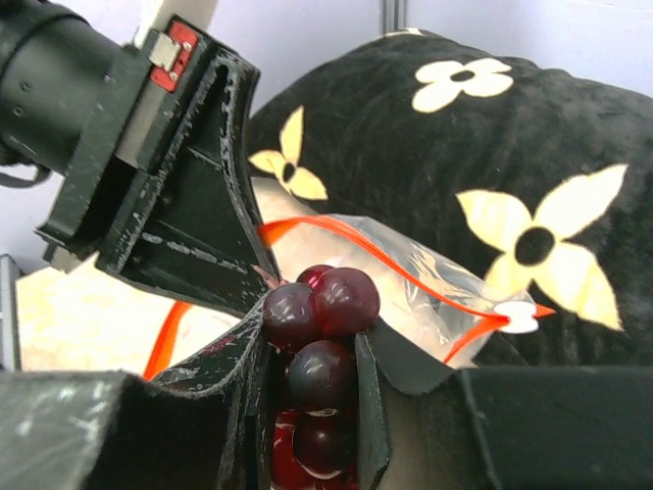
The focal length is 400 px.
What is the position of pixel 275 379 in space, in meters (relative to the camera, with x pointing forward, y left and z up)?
(0.119, 0.015, -0.039)

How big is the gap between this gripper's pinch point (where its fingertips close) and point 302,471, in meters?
0.057

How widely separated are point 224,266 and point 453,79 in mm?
349

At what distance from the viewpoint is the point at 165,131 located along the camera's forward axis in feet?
0.447

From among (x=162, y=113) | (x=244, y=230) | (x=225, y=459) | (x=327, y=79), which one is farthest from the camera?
(x=327, y=79)

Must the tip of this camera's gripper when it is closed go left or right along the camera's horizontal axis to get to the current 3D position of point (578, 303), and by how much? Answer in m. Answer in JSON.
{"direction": "right", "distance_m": 0.188}

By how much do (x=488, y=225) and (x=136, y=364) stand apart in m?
0.398

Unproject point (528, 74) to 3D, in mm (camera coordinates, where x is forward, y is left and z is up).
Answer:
(400, -204, 176)

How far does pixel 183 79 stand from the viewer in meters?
0.130

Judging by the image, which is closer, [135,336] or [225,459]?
[225,459]

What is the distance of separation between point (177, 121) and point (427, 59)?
39.7cm

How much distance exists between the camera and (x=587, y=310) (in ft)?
0.940

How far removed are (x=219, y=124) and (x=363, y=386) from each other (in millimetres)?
106

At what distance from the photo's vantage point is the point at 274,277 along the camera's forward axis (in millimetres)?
182

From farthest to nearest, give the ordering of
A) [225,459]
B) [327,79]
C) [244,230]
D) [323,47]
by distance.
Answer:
[323,47] → [327,79] → [244,230] → [225,459]

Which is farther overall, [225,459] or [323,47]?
[323,47]

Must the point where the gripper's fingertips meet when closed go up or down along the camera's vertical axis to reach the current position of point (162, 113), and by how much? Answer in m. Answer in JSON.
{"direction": "up", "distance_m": 0.065}

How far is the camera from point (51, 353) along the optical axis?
46.7 cm

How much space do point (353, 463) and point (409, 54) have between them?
481 mm

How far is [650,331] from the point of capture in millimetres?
264

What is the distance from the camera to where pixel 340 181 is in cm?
49.1

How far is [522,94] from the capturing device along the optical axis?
0.372m

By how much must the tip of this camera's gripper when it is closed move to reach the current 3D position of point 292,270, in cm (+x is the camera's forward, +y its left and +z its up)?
(33.0, 3.7, -0.6)

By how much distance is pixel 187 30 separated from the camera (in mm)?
126

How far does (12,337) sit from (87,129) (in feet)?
1.625

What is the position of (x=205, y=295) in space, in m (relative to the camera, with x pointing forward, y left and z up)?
(0.181, 0.055, -0.021)

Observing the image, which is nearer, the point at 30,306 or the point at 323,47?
the point at 30,306
